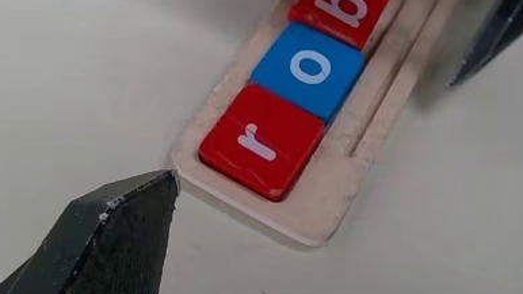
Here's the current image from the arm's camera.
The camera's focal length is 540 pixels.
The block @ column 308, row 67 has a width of three centimetres.
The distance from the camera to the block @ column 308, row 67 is eighteen centimetres.
